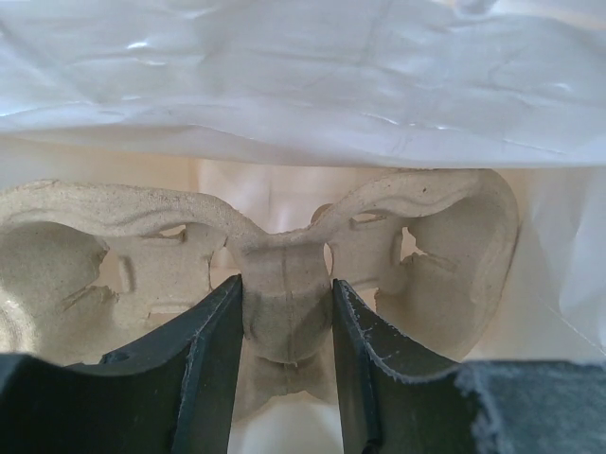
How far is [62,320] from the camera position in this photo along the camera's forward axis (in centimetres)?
13.7

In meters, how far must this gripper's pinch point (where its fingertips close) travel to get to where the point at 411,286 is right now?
0.05

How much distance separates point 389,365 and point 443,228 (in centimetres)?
9.2

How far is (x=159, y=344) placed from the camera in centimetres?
8.3

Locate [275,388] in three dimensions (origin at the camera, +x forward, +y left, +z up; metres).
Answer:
(0.144, 0.013, -0.062)

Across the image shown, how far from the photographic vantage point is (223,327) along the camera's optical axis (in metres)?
0.10

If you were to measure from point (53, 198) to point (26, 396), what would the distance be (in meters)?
0.09

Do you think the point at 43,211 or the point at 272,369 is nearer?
the point at 43,211

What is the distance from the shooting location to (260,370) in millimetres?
142

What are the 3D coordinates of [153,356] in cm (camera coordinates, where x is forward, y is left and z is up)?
(7.6, 3.2, -2.6)

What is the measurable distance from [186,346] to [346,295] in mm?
58

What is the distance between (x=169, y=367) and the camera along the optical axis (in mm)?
66

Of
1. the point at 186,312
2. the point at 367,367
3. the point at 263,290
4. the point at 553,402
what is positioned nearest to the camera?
the point at 553,402

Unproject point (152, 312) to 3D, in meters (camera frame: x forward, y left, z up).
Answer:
(0.151, 0.064, -0.034)

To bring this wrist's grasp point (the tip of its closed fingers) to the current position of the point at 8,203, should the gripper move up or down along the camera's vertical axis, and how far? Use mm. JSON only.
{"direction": "up", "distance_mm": 32}

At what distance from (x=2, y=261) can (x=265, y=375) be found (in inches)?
3.84

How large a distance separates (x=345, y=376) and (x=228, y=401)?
0.123 ft

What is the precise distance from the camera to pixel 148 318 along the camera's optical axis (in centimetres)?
15.2

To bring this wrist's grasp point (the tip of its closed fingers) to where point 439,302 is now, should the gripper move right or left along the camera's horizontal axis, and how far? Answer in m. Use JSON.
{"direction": "right", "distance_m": 0.063}

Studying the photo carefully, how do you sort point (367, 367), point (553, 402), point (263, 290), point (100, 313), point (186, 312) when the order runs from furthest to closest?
point (100, 313)
point (263, 290)
point (186, 312)
point (367, 367)
point (553, 402)

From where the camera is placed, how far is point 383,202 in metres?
0.12

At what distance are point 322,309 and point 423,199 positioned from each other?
53 mm

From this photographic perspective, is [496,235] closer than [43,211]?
No

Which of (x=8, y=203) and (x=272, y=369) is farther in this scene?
(x=272, y=369)

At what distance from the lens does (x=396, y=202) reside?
0.12 metres

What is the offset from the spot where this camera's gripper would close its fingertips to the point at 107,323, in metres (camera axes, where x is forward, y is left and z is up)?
(0.004, 0.076, -0.014)

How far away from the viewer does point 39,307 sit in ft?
0.42
